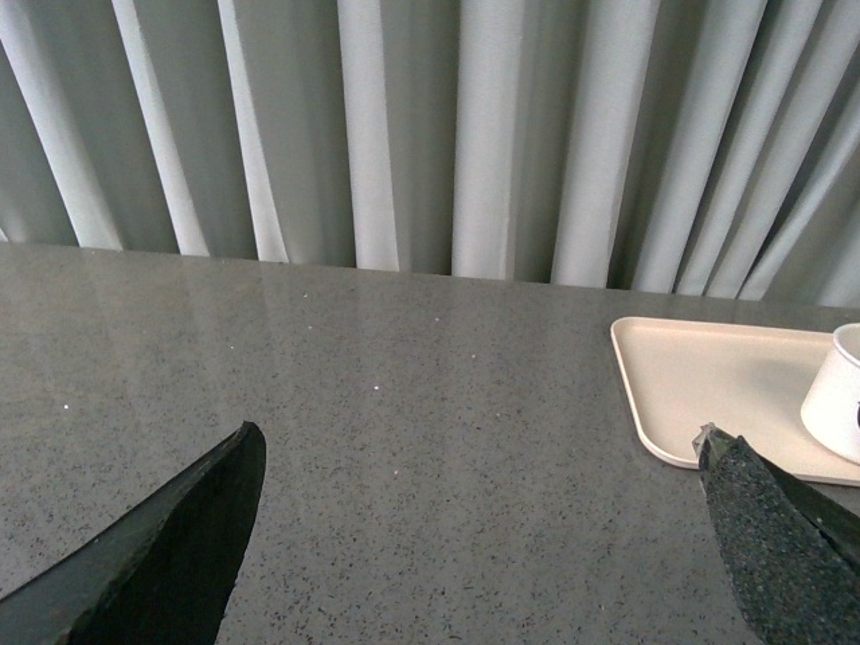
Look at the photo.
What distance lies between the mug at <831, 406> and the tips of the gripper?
429 mm
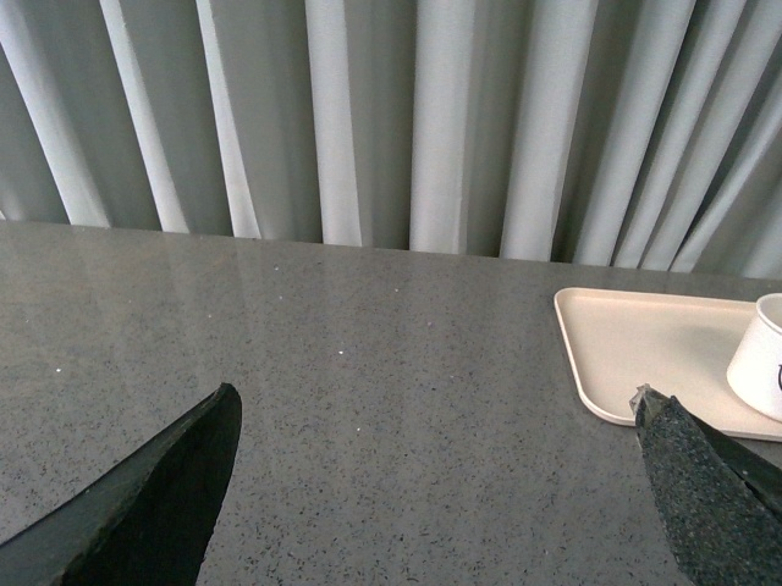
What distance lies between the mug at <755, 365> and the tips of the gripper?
426 mm
